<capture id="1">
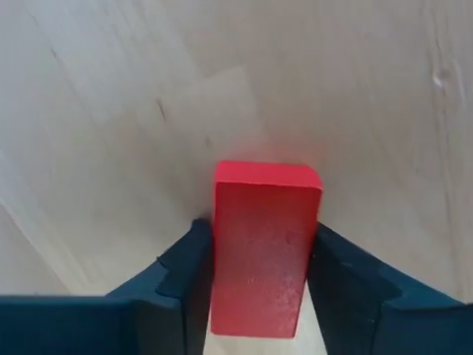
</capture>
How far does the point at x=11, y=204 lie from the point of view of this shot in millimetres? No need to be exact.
Roughly 107mm.
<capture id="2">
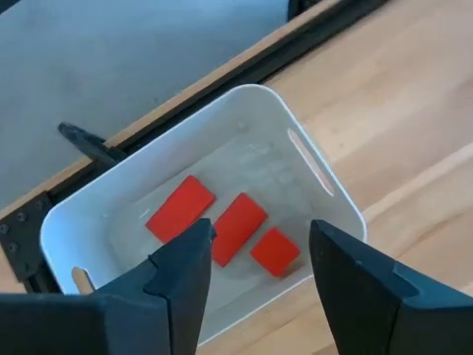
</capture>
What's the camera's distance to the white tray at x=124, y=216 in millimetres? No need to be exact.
Roughly 288mm.
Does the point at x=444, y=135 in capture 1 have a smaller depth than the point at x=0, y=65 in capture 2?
Yep.
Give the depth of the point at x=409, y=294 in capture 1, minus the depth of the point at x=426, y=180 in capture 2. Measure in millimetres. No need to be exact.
-216mm.
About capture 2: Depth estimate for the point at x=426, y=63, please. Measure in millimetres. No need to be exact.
Roughly 290mm.
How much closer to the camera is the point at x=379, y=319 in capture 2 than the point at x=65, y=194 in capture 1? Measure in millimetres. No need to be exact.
40mm.
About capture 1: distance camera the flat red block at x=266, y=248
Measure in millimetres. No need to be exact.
Roughly 93mm.
